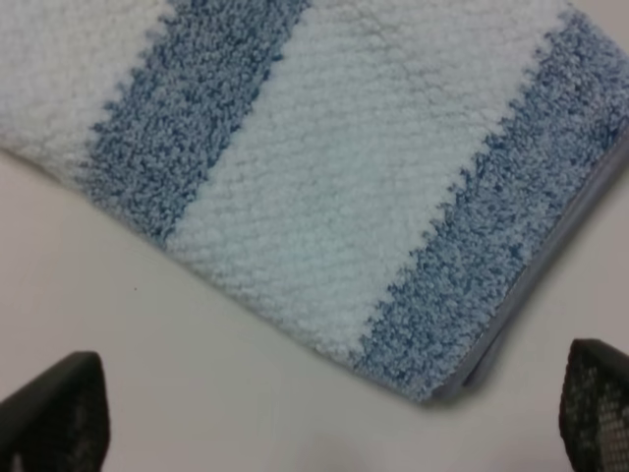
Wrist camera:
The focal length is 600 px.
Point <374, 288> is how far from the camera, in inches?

9.7 inches or so.

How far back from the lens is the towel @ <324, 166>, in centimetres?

Depth: 24.6 centimetres.

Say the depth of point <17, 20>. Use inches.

9.5 inches.

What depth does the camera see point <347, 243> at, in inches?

Maybe 9.7 inches.

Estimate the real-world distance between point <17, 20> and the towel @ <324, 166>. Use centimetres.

Roughly 13.6 centimetres.

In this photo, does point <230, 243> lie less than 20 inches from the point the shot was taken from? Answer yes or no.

yes

